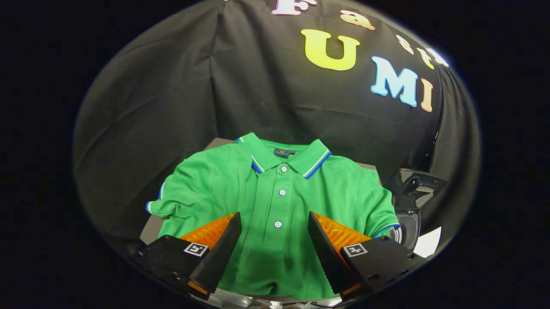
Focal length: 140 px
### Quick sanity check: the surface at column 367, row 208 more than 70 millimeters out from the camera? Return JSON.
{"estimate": true}

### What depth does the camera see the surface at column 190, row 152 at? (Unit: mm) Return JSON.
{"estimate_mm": 633}

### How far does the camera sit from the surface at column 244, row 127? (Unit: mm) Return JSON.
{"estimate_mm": 787}

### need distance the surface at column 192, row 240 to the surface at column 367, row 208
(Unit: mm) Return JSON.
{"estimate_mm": 231}

